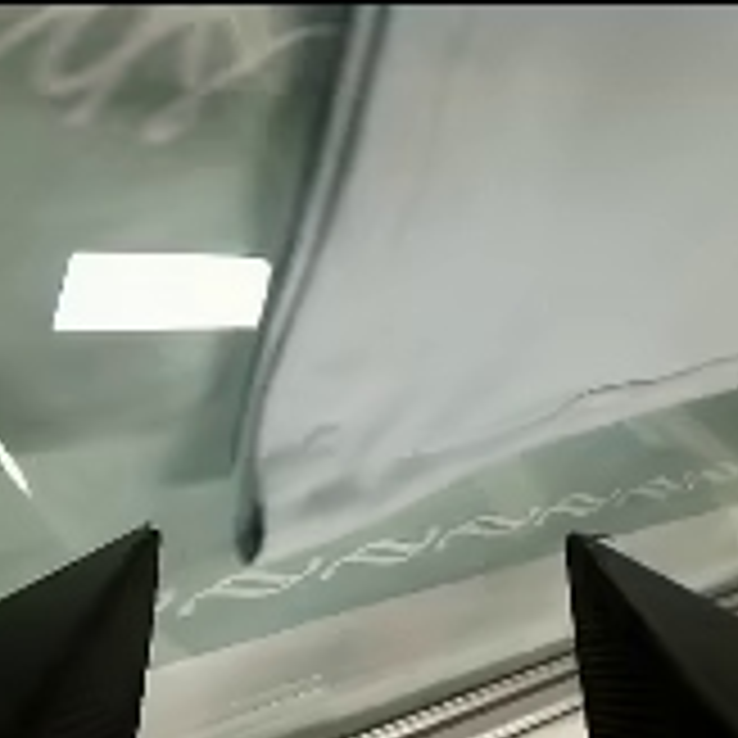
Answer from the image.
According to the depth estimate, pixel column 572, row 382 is 265 millimeters from the camera.
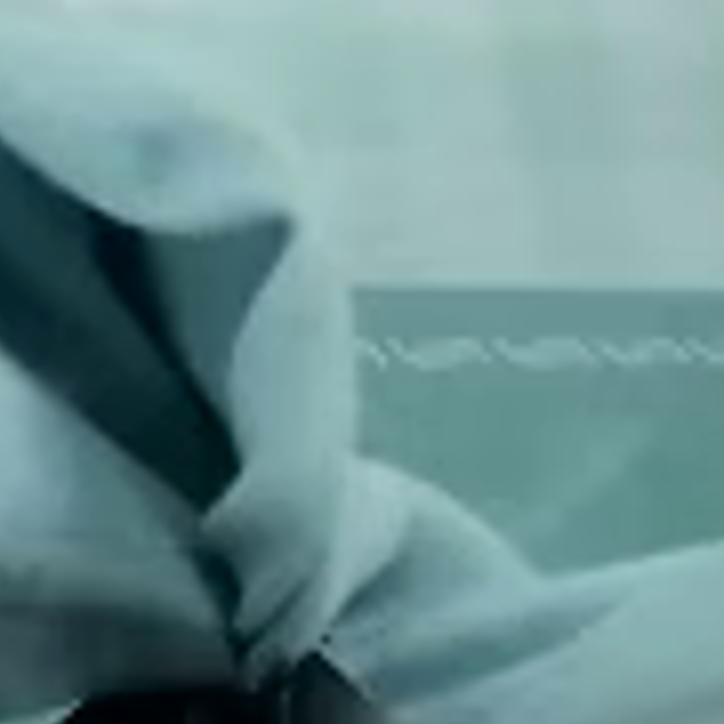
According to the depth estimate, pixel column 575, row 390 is 552 millimeters from the camera.
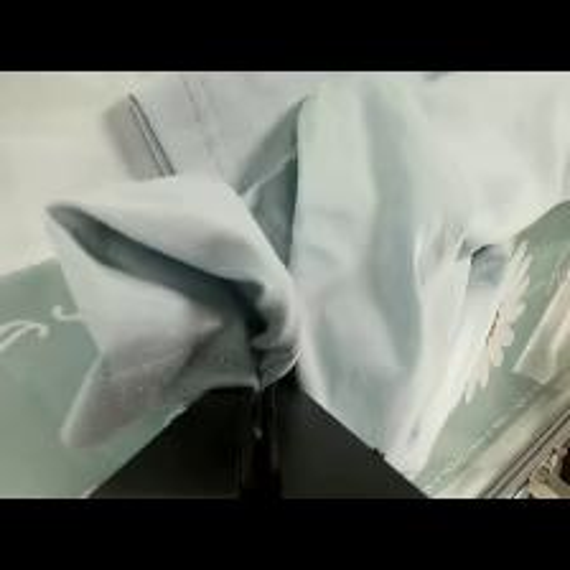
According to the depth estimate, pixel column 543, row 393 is 525 millimeters from the camera.
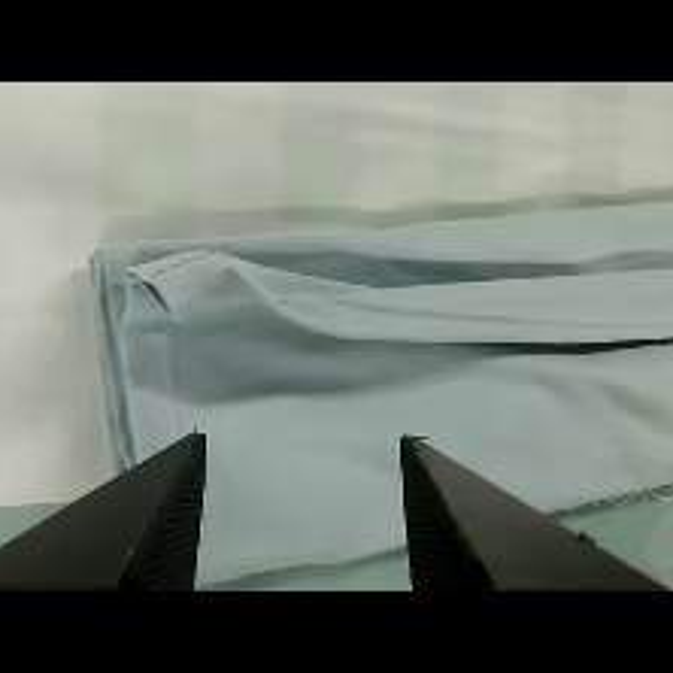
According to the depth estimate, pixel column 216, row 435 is 306 millimeters from the camera.
